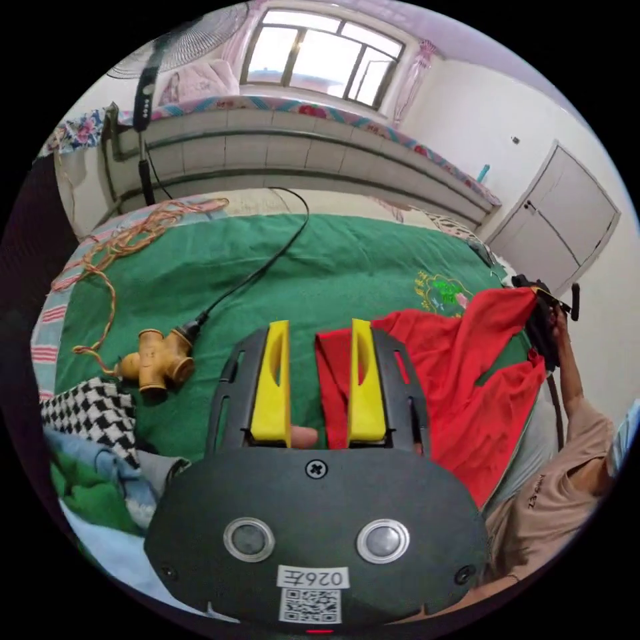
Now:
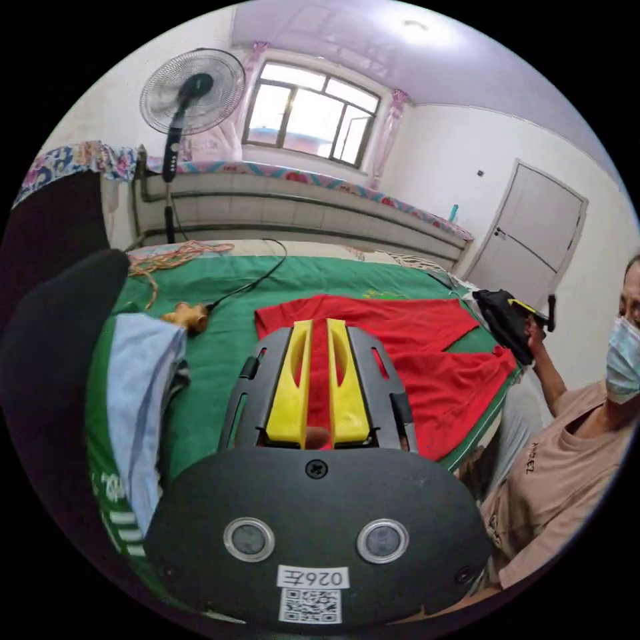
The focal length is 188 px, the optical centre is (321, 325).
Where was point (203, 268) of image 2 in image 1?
[180, 246]
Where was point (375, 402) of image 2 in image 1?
moved
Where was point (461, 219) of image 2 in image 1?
[490, 181]
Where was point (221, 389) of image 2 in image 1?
hidden
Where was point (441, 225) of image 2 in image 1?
[472, 185]
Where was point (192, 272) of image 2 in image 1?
[164, 256]
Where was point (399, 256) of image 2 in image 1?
[436, 217]
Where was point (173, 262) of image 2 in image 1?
[138, 241]
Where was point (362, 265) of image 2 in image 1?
[403, 230]
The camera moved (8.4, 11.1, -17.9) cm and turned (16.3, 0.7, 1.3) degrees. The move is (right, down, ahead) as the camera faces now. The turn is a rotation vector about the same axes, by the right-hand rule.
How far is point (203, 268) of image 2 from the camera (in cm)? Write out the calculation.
Same point in image 1: (180, 246)
Lens distortion: too large to triangulate
Depth by eye ≈ 48.8 cm
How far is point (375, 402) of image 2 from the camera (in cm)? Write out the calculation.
Same point in image 1: it moved, so can't triangulate
Depth by eye ≈ 7.3 cm
